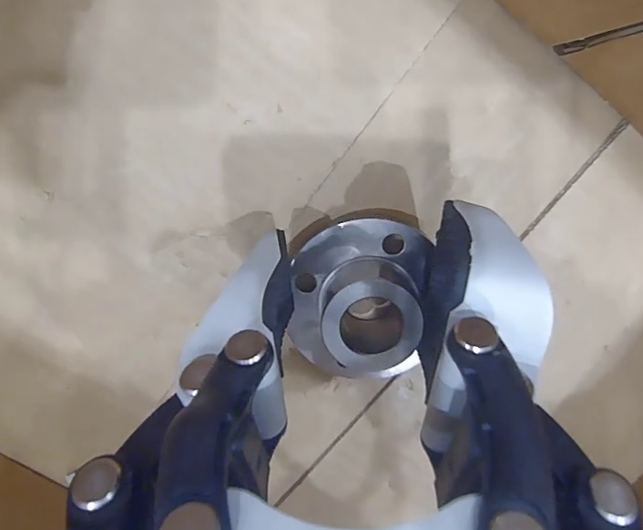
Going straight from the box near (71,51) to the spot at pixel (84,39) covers 0.5 centimetres.
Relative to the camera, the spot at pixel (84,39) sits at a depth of 11.8 centimetres.
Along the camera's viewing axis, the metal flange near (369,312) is 13.1 centimetres out.
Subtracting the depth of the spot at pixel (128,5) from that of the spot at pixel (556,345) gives 3.0 centimetres.
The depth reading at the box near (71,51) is 12.0 centimetres.
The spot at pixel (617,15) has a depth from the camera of 8.0 centimetres.
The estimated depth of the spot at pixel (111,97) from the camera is 12.4 centimetres.
